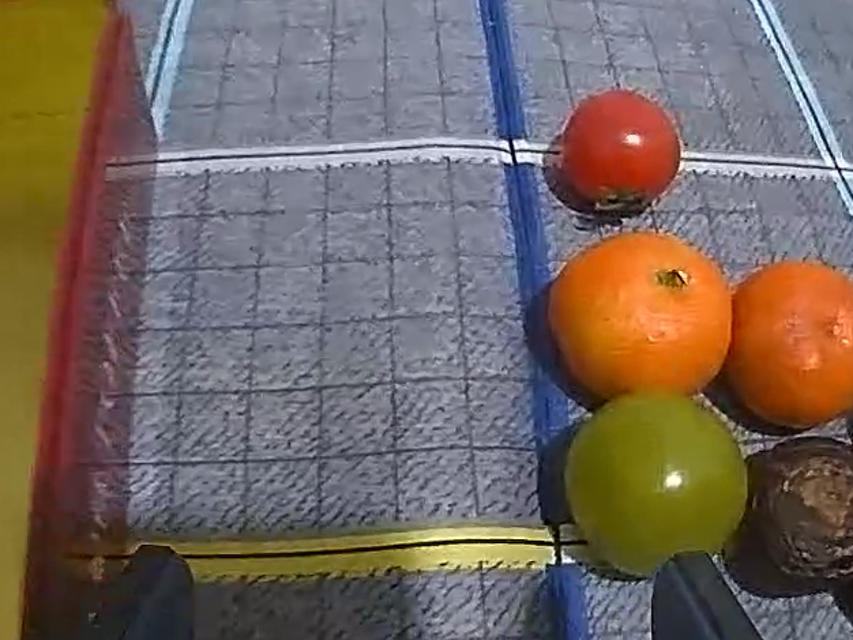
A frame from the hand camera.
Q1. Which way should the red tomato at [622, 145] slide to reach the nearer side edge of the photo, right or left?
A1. right

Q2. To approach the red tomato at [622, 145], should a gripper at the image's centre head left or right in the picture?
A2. right

